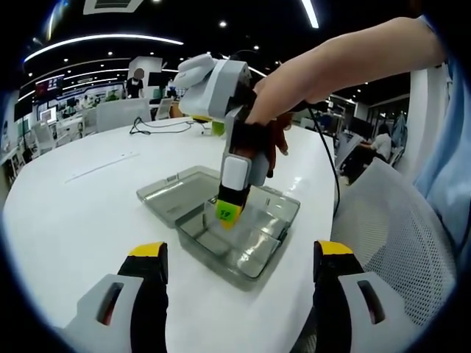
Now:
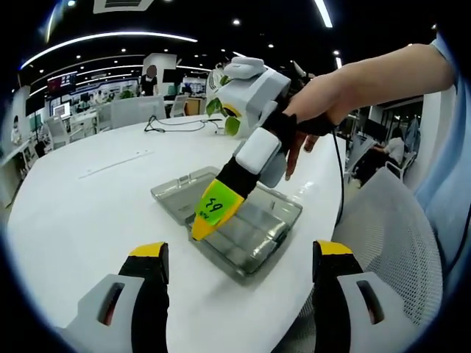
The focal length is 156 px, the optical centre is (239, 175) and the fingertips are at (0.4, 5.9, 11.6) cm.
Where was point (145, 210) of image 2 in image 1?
[132, 213]
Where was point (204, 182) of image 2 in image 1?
[193, 181]
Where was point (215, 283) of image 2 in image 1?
[214, 290]
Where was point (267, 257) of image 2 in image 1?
[269, 258]
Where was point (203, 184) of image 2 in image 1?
[192, 184]
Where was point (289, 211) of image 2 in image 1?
[281, 206]
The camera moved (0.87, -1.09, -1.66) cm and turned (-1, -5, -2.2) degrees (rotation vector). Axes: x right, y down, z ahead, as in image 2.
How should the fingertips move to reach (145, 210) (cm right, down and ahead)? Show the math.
Match in image 1: (132, 213)
Lens distortion: too large to triangulate
Depth by eye ≈ 25.4 cm
Right of the camera ≈ -18.1 cm
Down from the camera ≈ 6.8 cm
From the fingertips = (right, down, depth) - fingertips = (-18.1, 6.8, 25.4) - (0.4, 5.9, 11.6) = (-18.5, 0.9, 13.8) cm
Would closing now pinch that exact spot? no
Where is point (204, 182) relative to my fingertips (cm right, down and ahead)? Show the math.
Match in image 1: (193, 181)
Lens distortion: small
Corrected for the turn = (193, 181) rotated by (1, 5, 2.2) degrees = (207, 177)
Disparity in y = 177 - 182 = -5 px, too small to triangulate
Depth by eye ≈ 32.9 cm
Right of the camera ≈ -7.6 cm
Down from the camera ≈ 1.4 cm
From the fingertips = (right, down, depth) - fingertips = (-7.6, 1.4, 32.9) - (0.4, 5.9, 11.6) = (-8.0, -4.5, 21.3) cm
Would closing now pinch that exact spot? no
